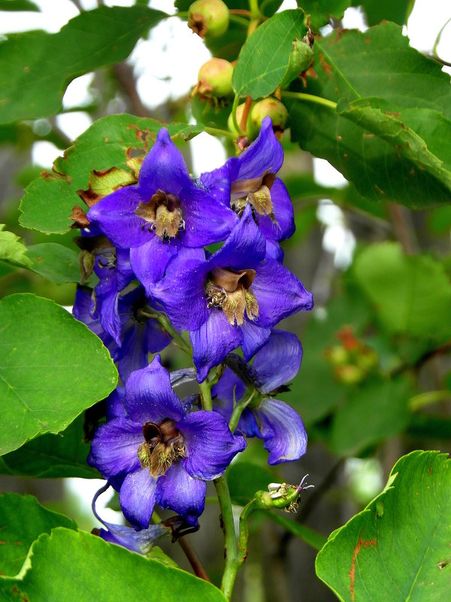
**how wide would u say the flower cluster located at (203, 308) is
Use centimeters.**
~4.4 cm

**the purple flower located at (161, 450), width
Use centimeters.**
~3.1 cm

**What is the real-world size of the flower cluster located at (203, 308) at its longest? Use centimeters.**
~7.8 cm

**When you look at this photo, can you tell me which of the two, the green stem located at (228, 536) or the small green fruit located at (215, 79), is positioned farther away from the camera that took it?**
the small green fruit

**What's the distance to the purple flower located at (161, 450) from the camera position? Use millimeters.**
~213 mm

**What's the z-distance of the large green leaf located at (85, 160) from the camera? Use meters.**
~0.234 m

